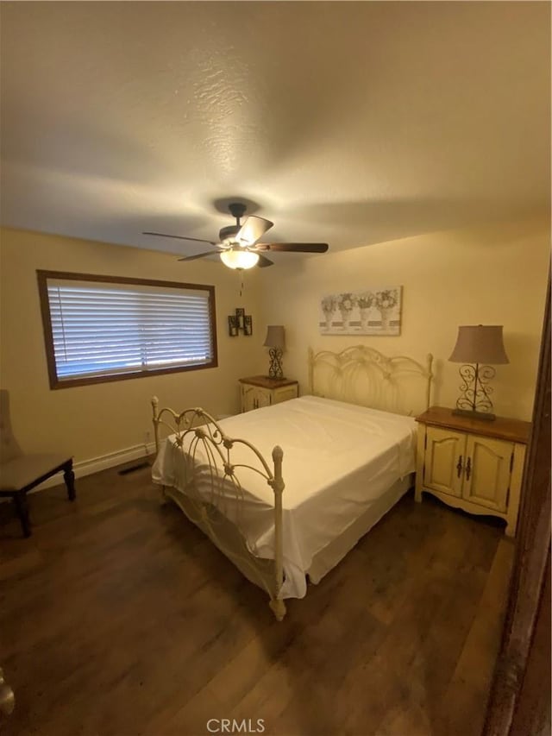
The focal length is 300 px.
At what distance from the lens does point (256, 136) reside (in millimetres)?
1404

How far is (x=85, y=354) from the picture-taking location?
315cm

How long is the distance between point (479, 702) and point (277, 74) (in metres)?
2.61

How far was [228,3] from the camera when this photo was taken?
32.3 inches

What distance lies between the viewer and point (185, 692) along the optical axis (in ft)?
4.32

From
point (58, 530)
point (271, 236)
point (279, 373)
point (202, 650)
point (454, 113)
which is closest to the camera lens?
point (454, 113)

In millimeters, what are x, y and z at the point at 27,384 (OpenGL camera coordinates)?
(-2327, -153, -2814)

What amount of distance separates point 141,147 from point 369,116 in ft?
3.54

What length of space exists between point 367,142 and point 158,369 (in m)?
3.10

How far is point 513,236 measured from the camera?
248cm

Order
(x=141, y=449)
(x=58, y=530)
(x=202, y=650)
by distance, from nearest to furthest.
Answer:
1. (x=202, y=650)
2. (x=58, y=530)
3. (x=141, y=449)

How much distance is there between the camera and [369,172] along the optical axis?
1729 millimetres

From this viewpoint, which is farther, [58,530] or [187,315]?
[187,315]

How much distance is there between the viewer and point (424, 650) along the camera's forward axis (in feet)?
4.86

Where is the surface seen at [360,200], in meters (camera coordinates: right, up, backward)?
(0.59, 1.18, -2.13)

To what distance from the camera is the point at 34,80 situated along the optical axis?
1.07 metres

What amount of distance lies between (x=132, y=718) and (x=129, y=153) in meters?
2.54

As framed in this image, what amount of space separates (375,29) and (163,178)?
130cm

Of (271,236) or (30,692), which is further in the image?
(271,236)

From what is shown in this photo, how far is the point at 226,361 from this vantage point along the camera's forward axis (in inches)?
170

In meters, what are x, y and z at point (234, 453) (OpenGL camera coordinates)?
(-0.30, -0.61, -2.16)

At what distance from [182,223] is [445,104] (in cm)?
200

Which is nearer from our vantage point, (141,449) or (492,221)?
(492,221)
